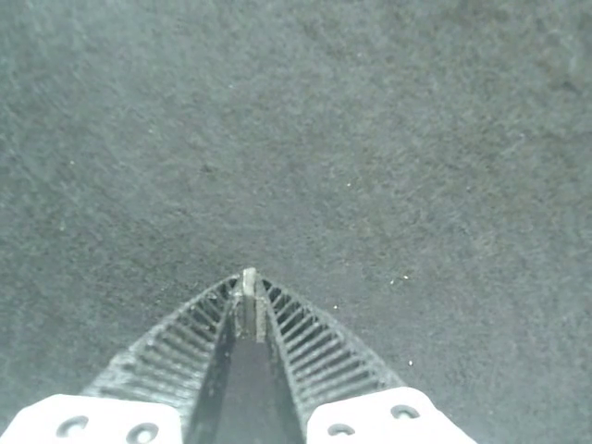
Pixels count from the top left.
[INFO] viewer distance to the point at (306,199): 125 mm
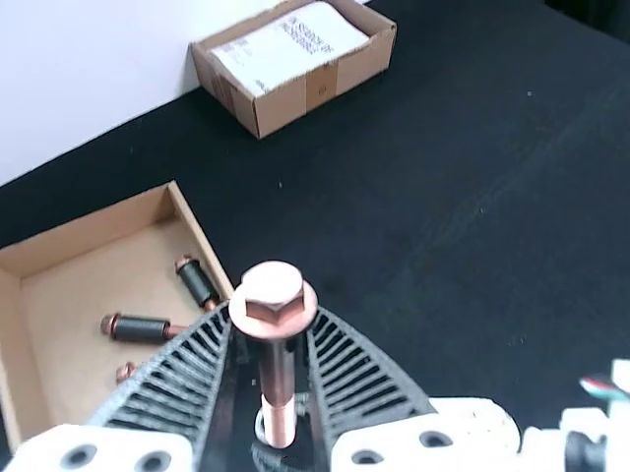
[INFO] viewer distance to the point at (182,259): 394 mm
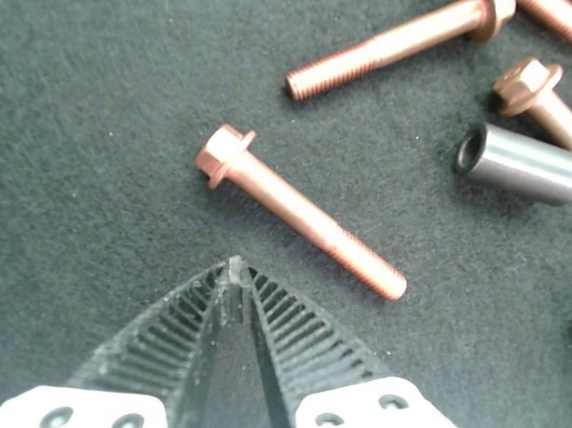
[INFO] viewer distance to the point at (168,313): 99 mm
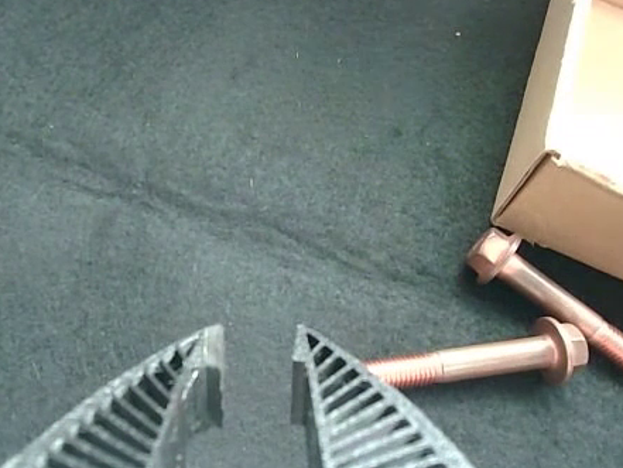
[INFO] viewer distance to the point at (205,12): 238 mm
